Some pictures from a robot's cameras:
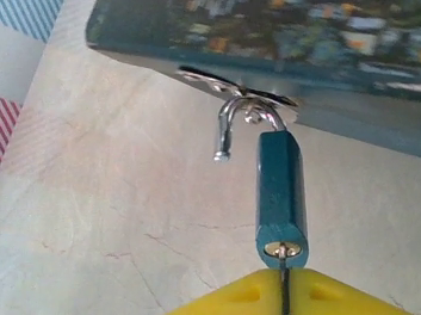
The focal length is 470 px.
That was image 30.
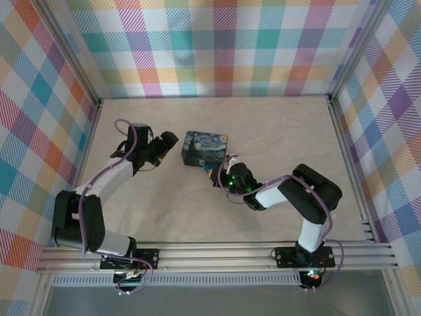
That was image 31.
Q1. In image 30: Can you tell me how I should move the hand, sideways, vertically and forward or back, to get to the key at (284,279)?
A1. Left by 0.0 centimetres, then up by 0.9 centimetres, then back by 0.5 centimetres.

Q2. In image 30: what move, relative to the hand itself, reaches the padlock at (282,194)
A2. Left by 0.1 centimetres, then up by 1.4 centimetres, then forward by 1.4 centimetres.

